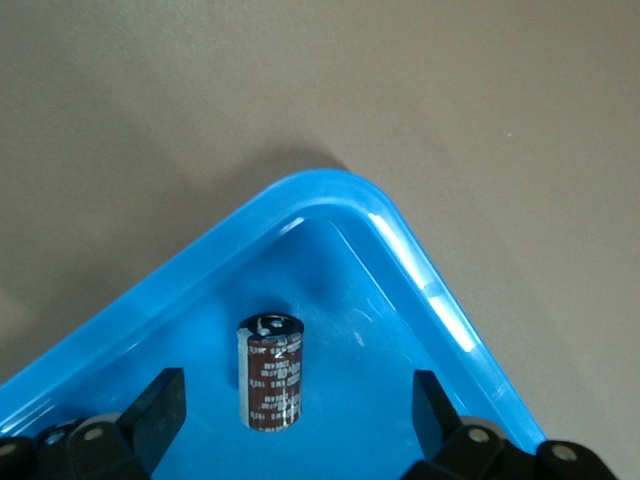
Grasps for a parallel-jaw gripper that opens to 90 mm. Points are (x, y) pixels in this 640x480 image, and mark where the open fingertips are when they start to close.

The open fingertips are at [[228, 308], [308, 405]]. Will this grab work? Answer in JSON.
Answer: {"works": true}

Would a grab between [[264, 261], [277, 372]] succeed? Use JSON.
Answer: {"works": false, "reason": "finger_hits_object"}

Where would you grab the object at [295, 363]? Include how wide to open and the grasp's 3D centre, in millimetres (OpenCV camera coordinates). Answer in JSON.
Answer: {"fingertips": [[218, 362], [321, 356]], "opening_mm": 50, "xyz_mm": [-26, 57, 190]}

